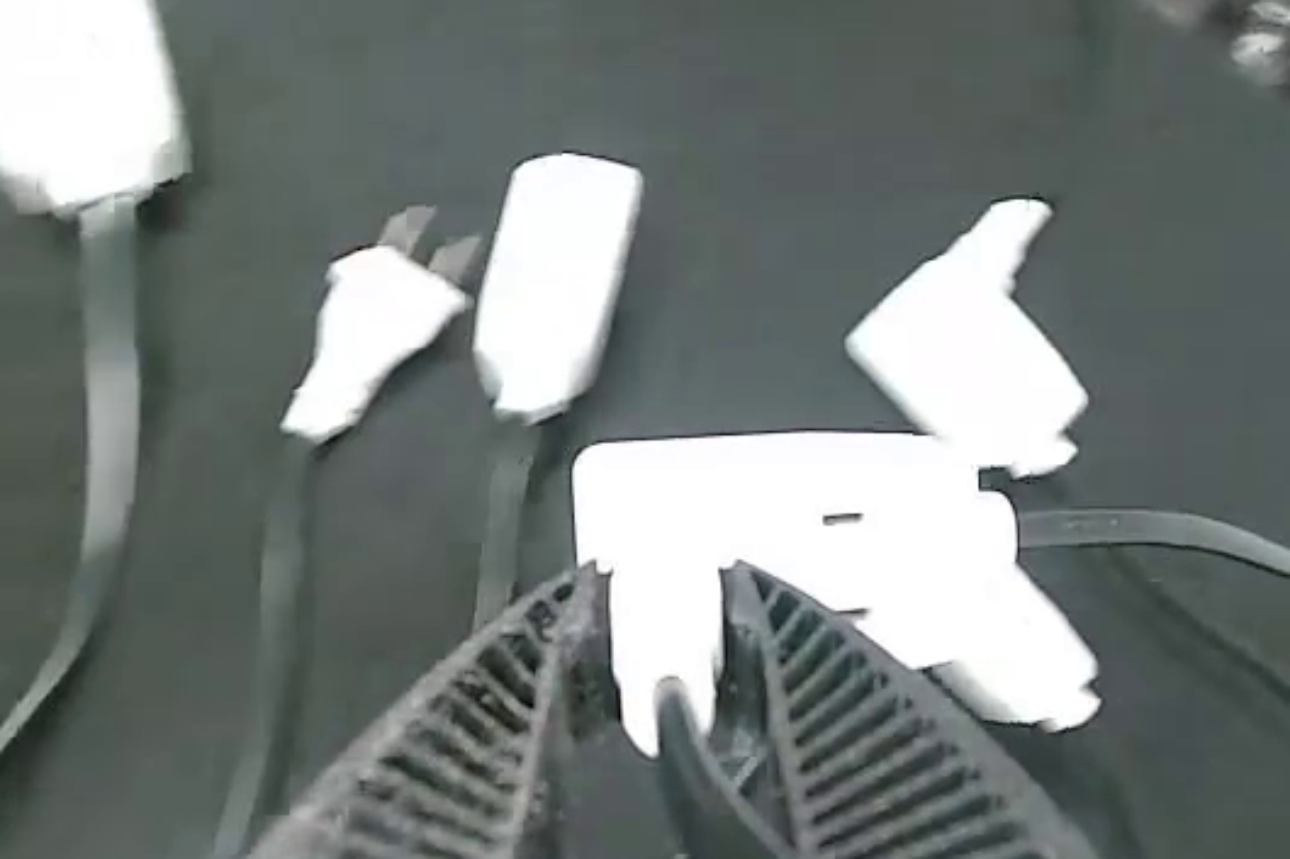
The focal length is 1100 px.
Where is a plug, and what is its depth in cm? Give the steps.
Location: (371, 329)
Edges: (326, 282), (405, 358)
Span in the image = √((405 − 326)² + (358 − 282)²) = 110 px
True span ≈ 2.4 cm
Distance = focal length × true span ÷ span in the image = 1100 × 2.4 ÷ 110 = 24.0 cm
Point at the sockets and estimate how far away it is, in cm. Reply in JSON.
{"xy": [76, 79], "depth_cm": 24.0}
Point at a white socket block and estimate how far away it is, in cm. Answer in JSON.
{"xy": [782, 541], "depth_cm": 13.8}
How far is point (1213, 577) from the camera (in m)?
0.294
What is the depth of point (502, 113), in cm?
28.9
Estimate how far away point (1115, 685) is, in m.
0.276
